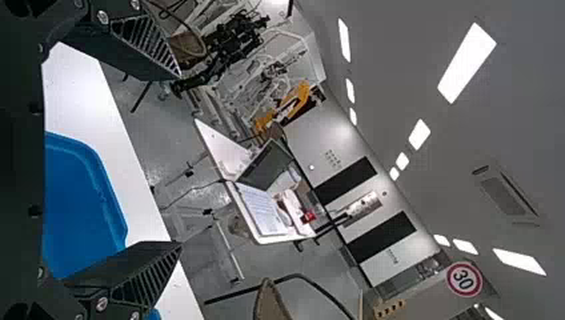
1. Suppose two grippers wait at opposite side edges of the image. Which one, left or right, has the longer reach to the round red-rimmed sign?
Left
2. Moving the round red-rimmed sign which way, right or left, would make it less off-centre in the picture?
Left
